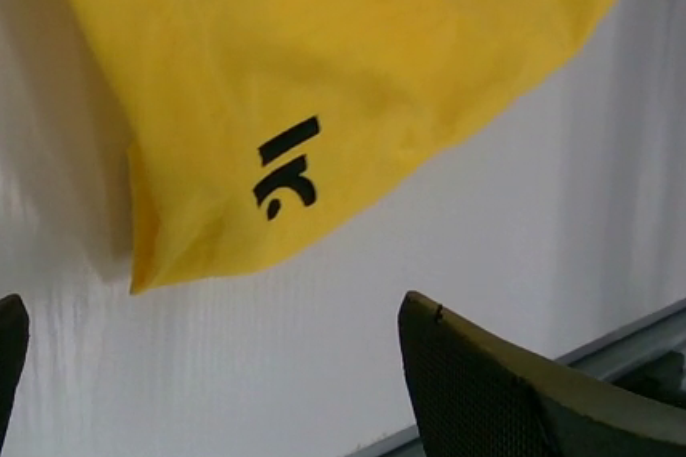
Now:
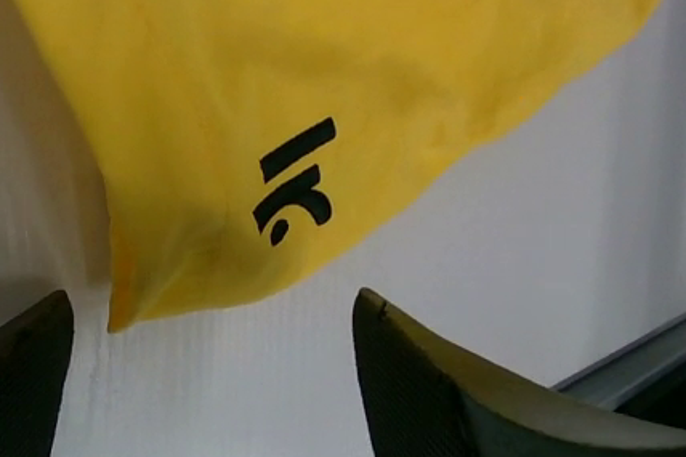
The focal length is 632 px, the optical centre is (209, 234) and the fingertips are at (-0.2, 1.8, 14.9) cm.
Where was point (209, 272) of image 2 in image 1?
[216, 241]
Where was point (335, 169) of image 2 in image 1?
[320, 160]
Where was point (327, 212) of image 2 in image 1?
[313, 196]
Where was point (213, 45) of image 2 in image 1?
[223, 53]
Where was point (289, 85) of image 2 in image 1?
[284, 89]
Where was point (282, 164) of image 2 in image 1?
[276, 152]
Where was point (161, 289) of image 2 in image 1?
[176, 255]
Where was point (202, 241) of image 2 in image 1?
[212, 212]
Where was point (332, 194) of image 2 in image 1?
[317, 181]
